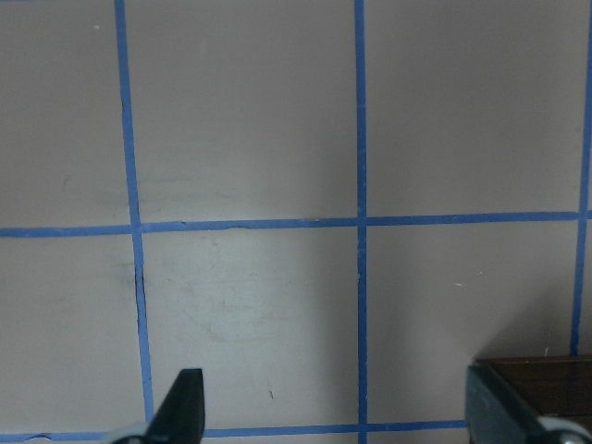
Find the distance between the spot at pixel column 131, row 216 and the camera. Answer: ~45.7 cm
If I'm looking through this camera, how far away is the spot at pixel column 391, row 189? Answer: ~45.8 cm
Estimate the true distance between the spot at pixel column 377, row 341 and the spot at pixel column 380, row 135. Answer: ~22.8 cm
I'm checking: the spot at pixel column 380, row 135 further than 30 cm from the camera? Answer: yep
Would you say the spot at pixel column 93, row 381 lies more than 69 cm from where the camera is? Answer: nope
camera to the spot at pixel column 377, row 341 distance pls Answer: ~48.0 cm
